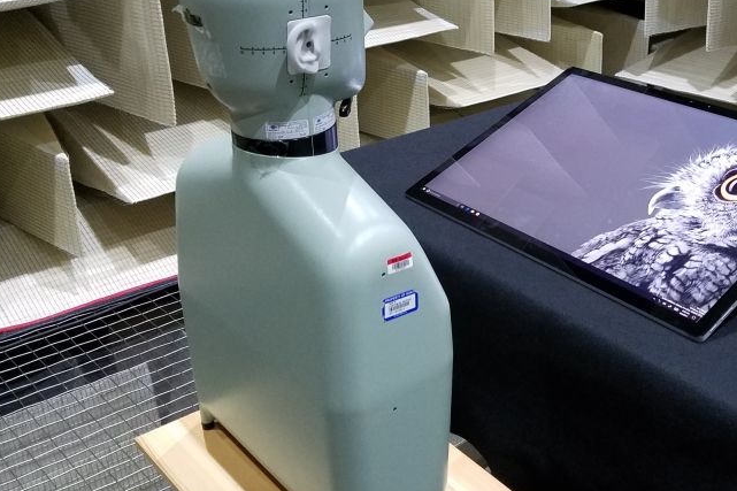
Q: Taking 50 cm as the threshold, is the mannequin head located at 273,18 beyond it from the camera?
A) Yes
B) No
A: A)
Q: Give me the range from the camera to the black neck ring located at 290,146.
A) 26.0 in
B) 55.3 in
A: B)
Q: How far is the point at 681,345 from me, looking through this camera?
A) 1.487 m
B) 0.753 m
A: A)
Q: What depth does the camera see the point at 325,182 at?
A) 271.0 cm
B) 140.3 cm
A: B)
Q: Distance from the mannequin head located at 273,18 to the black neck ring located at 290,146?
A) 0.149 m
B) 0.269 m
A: A)
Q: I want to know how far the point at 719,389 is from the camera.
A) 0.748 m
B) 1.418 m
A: B)
